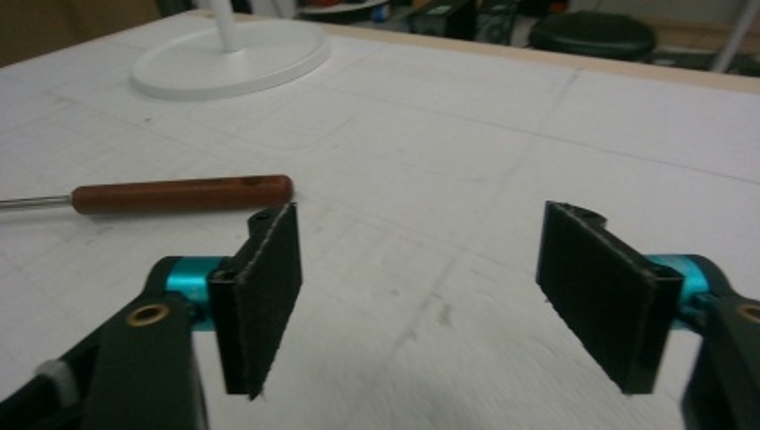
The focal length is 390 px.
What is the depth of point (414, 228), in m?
0.207
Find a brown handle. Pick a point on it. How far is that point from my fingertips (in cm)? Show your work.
Where the fingertips would meet: pixel (410, 237), depth: about 11.2 cm
Brown handle: pixel (250, 192), depth: about 21.9 cm
Ahead = object depth - fingertip depth = 21.9 - 11.2 = 10.7 cm
Right of the fingertips: about -8.2 cm
Down from the fingertips: about -1.9 cm
Total distance = sqrt(ahead^2 + right^2 + down^2) = sqrt(10.7^2 + (-8.2)^2 + (-1.9)^2) = 13.6 cm
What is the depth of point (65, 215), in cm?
23.7
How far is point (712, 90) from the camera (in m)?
0.300
